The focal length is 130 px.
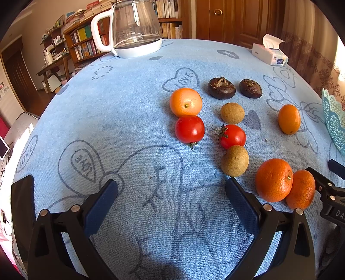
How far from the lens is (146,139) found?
13.9 centimetres

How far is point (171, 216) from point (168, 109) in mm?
123

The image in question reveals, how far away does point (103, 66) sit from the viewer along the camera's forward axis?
0.875 ft

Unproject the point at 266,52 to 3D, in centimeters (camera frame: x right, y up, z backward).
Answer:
(30.4, 28.6, -26.4)

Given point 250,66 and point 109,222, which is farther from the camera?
point 250,66

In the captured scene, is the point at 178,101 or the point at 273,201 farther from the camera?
the point at 178,101

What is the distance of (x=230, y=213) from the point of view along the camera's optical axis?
90 millimetres

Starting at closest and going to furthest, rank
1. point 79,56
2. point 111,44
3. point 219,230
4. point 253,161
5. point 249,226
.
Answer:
point 249,226
point 219,230
point 253,161
point 111,44
point 79,56

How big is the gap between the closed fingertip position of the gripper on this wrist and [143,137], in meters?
0.05

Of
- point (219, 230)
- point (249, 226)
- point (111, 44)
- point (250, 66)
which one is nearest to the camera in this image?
point (249, 226)

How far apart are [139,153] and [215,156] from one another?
0.07m

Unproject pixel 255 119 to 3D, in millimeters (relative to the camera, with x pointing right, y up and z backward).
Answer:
(115, 31, -152)

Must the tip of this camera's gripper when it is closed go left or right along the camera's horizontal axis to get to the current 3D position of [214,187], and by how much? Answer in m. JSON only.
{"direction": "right", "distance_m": 0.038}

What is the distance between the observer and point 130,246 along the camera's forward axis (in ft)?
0.25

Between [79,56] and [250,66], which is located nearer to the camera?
[250,66]

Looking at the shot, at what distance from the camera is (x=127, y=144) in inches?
5.36

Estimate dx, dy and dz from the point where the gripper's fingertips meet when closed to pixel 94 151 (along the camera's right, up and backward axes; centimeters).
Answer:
(-8.7, 2.4, -0.1)

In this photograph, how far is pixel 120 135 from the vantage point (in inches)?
5.64

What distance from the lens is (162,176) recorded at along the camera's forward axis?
4.49 inches

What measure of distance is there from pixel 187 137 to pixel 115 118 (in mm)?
98

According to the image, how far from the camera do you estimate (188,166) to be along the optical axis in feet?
0.39

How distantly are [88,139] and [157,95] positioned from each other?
0.11 meters

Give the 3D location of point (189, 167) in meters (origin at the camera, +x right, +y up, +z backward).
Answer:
(0.017, -0.023, -0.119)

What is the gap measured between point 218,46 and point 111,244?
525 mm

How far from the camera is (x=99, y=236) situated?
3.09 inches

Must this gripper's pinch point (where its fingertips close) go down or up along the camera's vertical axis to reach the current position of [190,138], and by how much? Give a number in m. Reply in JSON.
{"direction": "up", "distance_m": 0.038}

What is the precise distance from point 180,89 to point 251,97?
0.405ft
